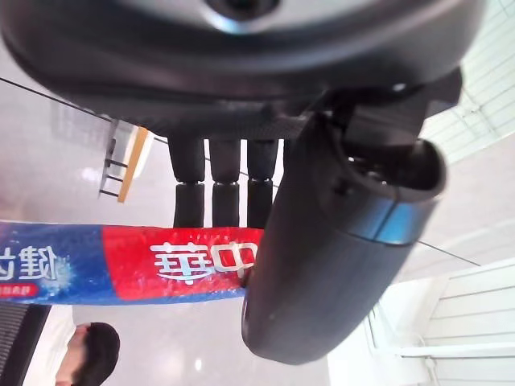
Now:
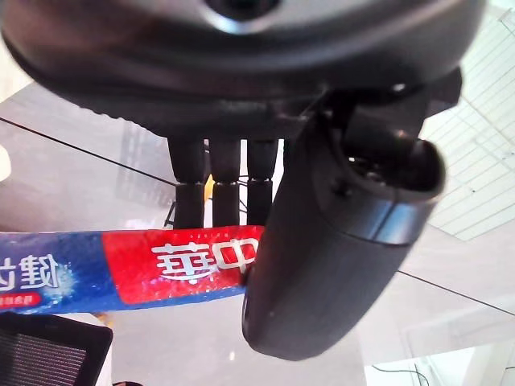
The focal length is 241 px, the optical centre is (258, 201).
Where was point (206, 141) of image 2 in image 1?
on the gripper
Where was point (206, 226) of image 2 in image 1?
on the gripper
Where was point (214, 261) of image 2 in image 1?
on the gripper
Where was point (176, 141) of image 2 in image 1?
on the gripper
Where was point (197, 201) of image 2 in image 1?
on the gripper
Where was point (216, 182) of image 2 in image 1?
on the gripper
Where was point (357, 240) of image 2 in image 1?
on the gripper
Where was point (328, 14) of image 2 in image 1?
on the gripper
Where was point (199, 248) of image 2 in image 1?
on the gripper
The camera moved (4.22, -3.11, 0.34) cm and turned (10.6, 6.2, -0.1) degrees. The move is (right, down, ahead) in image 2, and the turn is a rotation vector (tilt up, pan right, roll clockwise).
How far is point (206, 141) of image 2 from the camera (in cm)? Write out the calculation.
Same point in image 1: it moves with the camera, so can't triangulate
Depth by eye ≈ 5.3 cm
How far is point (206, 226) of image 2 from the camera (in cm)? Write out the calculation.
Same point in image 1: it moves with the camera, so can't triangulate
Depth by eye ≈ 5.2 cm
